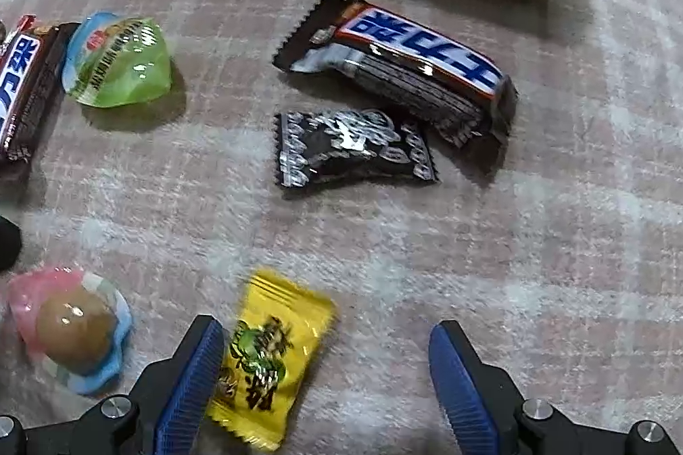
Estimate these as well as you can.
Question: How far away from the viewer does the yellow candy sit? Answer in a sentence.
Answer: The distance between the lens and the yellow candy is 11.5 centimetres.

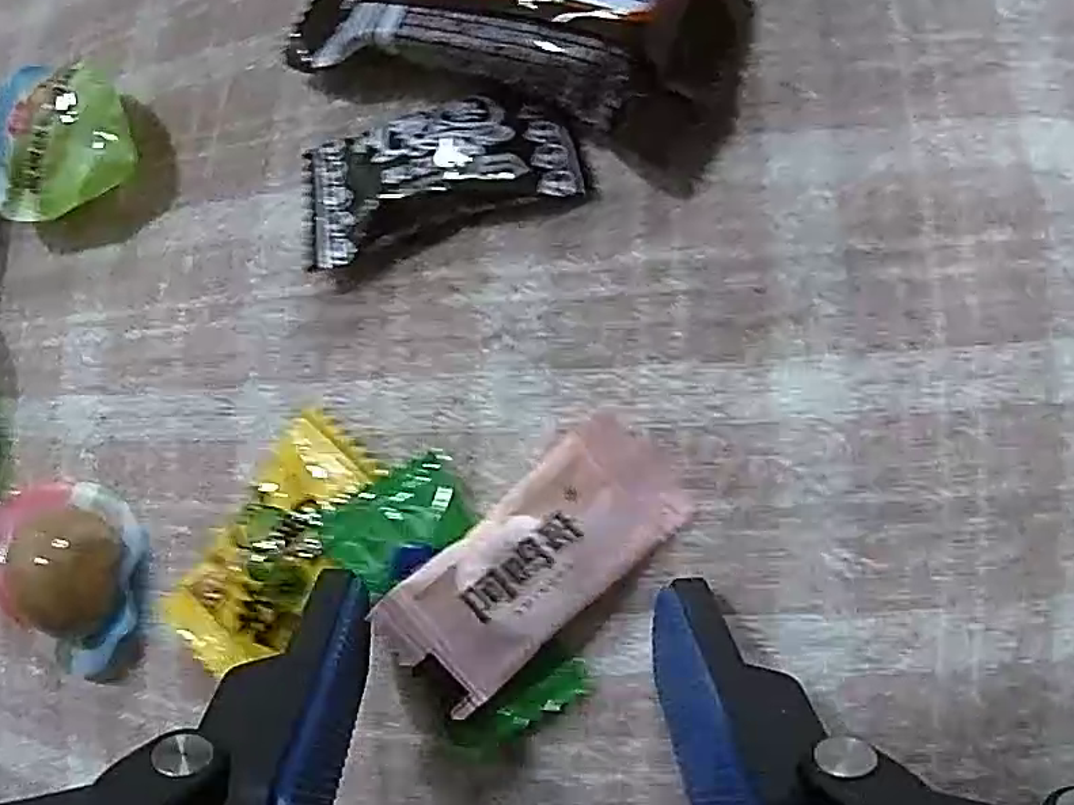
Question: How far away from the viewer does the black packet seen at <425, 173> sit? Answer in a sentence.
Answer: The distance between the lens and the black packet seen at <425, 173> is 13.8 centimetres.

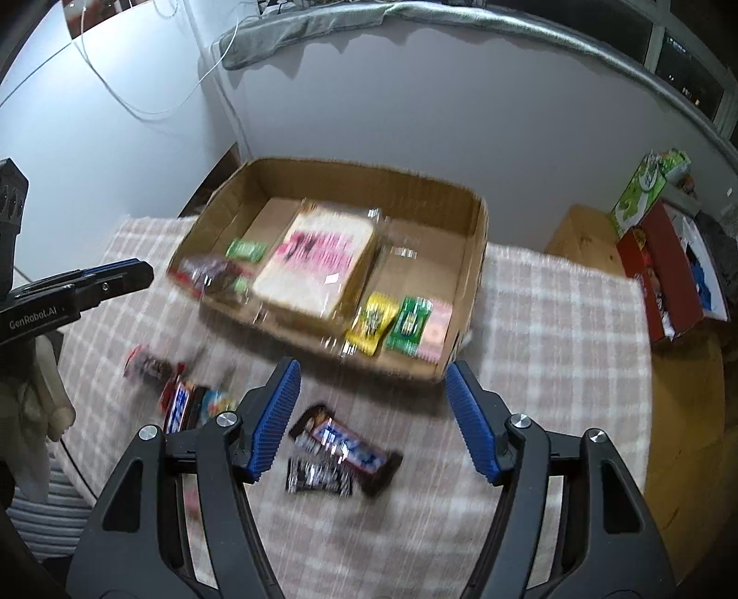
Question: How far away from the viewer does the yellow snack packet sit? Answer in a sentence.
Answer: The distance between the lens and the yellow snack packet is 22.7 centimetres.

